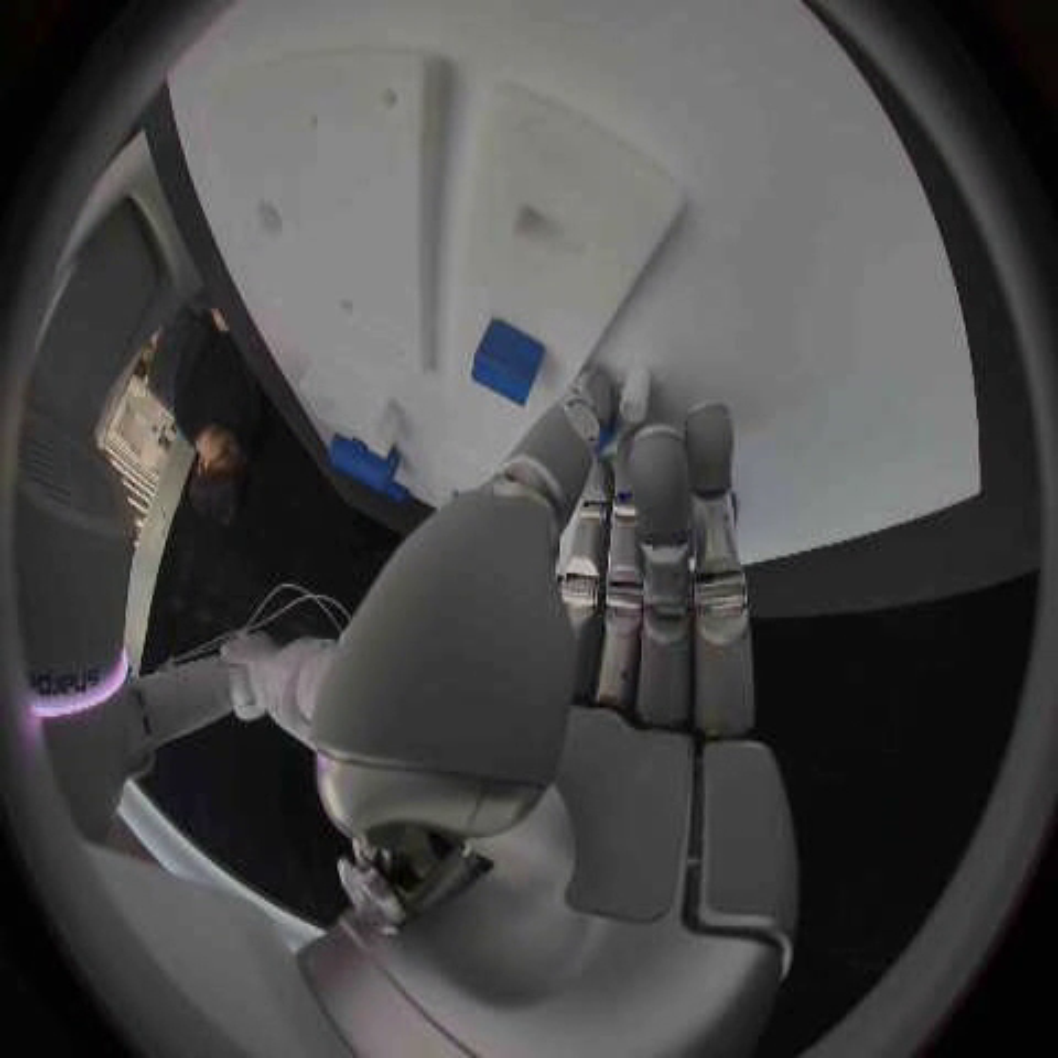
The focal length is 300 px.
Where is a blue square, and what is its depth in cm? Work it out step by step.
Pixel: (505, 360)
Endpoints: (477, 347), (537, 374)
Apparent size = sqrt((537 - 477)^2 + (374 - 347)^2) = 66 px
Physical size ≈ 2.1 cm
Distance from the camera = focal length * physical size / apparent size = 300 * 2.1 / 66 = 9.5 cm
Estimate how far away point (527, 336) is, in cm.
9.6
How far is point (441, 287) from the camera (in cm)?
9.6
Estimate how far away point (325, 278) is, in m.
0.096
